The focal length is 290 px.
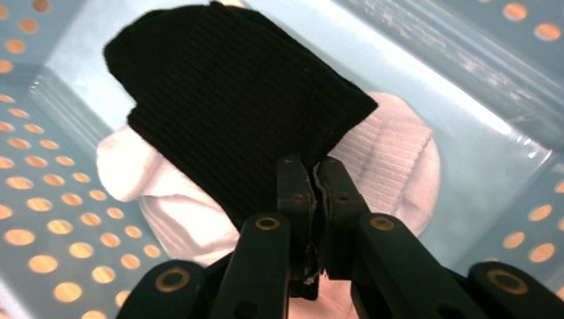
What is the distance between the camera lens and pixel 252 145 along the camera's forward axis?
0.373ft

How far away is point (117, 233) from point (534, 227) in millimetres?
188

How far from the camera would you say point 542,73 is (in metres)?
0.132

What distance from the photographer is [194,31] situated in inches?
5.46

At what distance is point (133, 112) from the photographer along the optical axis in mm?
137

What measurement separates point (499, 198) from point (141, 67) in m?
0.189

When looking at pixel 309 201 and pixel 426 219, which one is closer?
pixel 309 201

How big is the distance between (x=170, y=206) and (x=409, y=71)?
144 mm

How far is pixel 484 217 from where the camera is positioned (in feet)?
0.457

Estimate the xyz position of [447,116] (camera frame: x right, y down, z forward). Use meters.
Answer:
(0.084, -0.022, 0.145)

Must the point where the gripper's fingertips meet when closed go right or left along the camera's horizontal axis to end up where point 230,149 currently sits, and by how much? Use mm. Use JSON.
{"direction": "left", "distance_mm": 29}

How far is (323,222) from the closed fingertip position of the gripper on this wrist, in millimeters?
32

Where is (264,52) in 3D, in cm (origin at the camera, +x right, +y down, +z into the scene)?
(-0.8, -5.0, 13.5)

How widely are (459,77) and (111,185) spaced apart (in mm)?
180

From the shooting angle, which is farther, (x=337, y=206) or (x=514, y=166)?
(x=514, y=166)

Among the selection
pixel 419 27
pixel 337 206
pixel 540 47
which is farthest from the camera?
pixel 419 27

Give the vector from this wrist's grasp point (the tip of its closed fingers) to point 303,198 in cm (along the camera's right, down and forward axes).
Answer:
(-0.3, 0.4, -3.4)

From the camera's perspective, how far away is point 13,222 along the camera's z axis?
0.380 feet

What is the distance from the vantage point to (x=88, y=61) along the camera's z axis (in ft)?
0.618

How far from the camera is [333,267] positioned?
0.080 m

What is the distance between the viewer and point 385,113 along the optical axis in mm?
131

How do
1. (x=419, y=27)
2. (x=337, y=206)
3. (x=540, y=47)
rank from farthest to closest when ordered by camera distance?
(x=419, y=27) → (x=540, y=47) → (x=337, y=206)

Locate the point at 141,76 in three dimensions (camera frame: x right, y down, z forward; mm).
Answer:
(-71, -42, 146)

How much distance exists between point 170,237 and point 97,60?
12.6 centimetres

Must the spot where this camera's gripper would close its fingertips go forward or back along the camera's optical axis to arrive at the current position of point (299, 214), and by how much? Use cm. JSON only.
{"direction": "back", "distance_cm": 3.4}

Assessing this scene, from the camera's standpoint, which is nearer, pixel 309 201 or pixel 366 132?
pixel 309 201

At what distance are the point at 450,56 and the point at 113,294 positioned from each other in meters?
0.190
